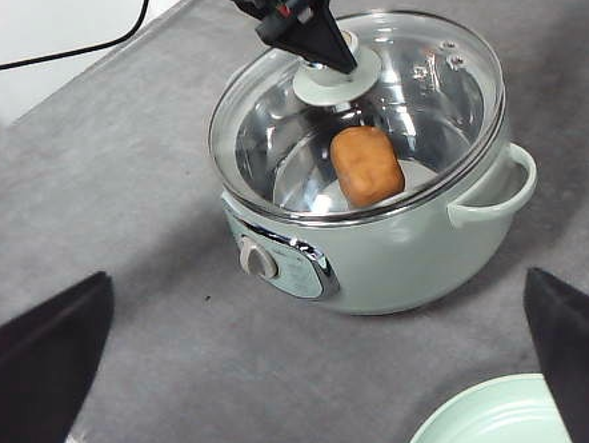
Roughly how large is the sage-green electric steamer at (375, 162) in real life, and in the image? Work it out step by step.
Physical size ≈ 22.2 cm
Edges: (227, 215), (505, 117)
Size in pixels = √((505 − 227)² + (215 − 117)²) = 295 px
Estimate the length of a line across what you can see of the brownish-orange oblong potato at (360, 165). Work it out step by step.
Physical size ≈ 5.0 cm
Edges: (337, 174), (393, 153)
Size in pixels = √((393 − 337)² + (174 − 153)²) = 60 px
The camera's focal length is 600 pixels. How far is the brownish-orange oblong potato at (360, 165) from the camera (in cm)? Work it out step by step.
Distance from the camera = focal length × physical size ÷ size in pixels = 600 × 5.0 ÷ 60 = 50.0 cm
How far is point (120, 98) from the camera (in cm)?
84.0
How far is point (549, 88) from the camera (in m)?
0.638
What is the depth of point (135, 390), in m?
0.509
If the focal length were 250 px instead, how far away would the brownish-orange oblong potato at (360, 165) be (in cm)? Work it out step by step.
Distance from the camera = focal length × physical size ÷ size in pixels = 250 × 5.0 ÷ 60 = 20.8 cm
